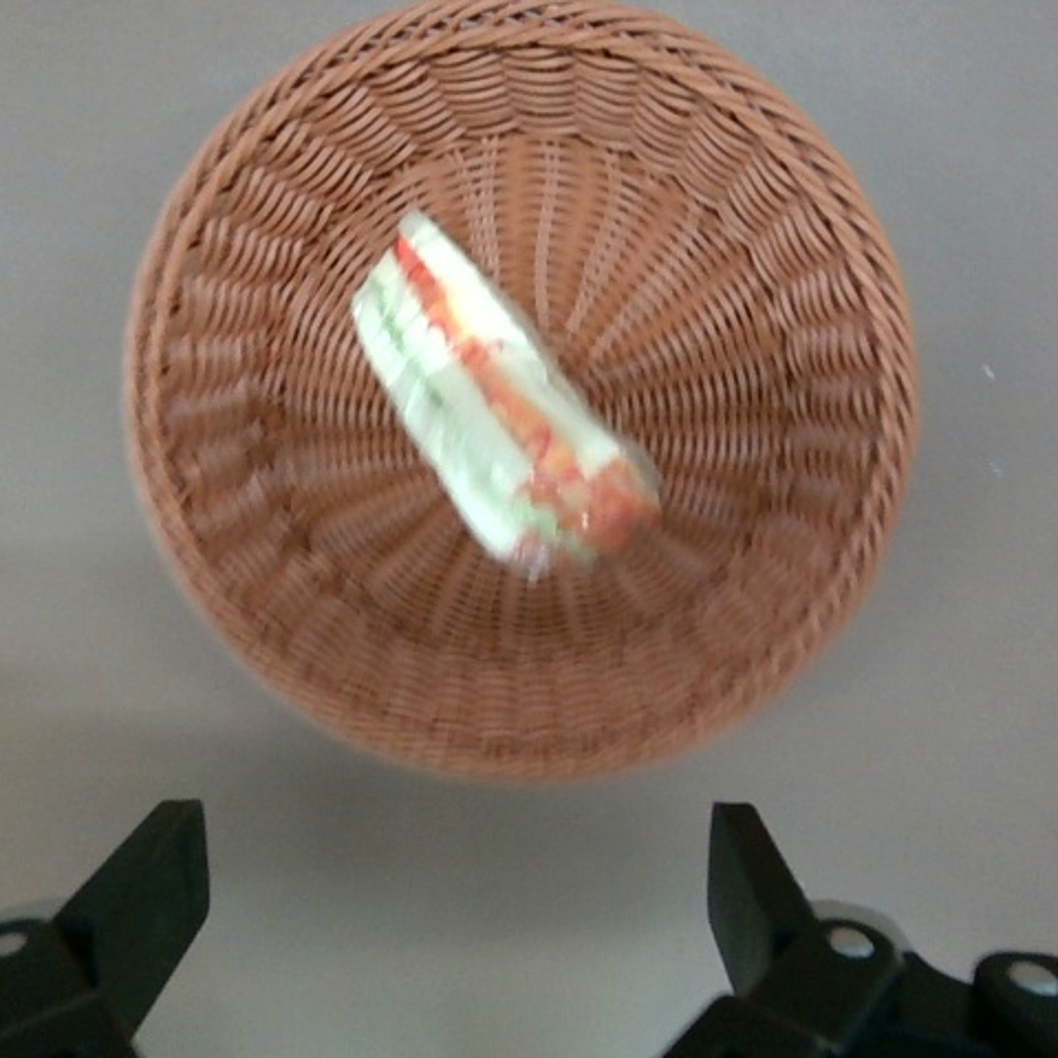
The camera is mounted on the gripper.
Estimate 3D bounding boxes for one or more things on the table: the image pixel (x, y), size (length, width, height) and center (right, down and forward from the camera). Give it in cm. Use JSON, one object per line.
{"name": "clear plastic package", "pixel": [530, 470], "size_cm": [11.7, 5.0, 13.3], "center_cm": [-1.4, -5.1, 30.1]}

